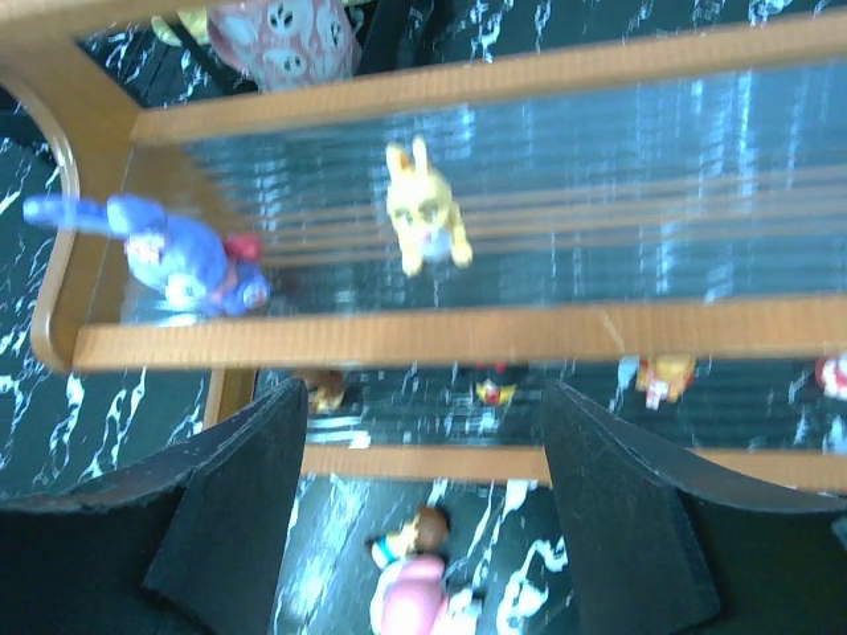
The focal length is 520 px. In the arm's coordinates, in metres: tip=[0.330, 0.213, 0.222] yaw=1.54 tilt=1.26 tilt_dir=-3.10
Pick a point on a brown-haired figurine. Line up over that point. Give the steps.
Brown-haired figurine: pixel (425, 532)
Going straight down, the gripper lands at: (494, 462)
Gap right in the picture: about -0.045 m
Gap up in the picture: about -0.039 m
Picture right, in the arm's axes = (cos(yaw), sin(yaw)) = (cos(1.54), sin(1.54)) = (0.031, 1.000)
Picture up, in the arm's axes = (-sin(yaw), cos(yaw)) = (-1.000, 0.031)
Move = gap right * picture right + gap up * picture up = -0.045 * (0.031, 1.000) + (-0.039) * (-1.000, 0.031) = (0.038, -0.046) m
New position = tip + move = (0.330, 0.213) + (0.038, -0.046) = (0.368, 0.167) m
Length of the move = sqrt(0.038^2 + (-0.046)^2) = 0.060 m
Lined up before moving (within 0.02 m)? 0.060 >= 0.02, so no
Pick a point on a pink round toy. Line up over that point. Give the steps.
Pink round toy: pixel (413, 602)
Going straight down, the gripper lands at: (494, 462)
Gap right in the picture: about -0.049 m
Gap up in the picture: about -0.076 m
Picture right, in the arm's axes = (cos(yaw), sin(yaw)) = (cos(1.54), sin(1.54)) = (0.031, 1.000)
Picture up, in the arm's axes = (-sin(yaw), cos(yaw)) = (-1.000, 0.031)
Move = gap right * picture right + gap up * picture up = -0.049 * (0.031, 1.000) + (-0.076) * (-1.000, 0.031) = (0.074, -0.051) m
New position = tip + move = (0.330, 0.213) + (0.074, -0.051) = (0.404, 0.162) m
Length of the move = sqrt(0.074^2 + (-0.051)^2) = 0.090 m
Lined up before moving (within 0.02 m)? 0.090 >= 0.02, so no
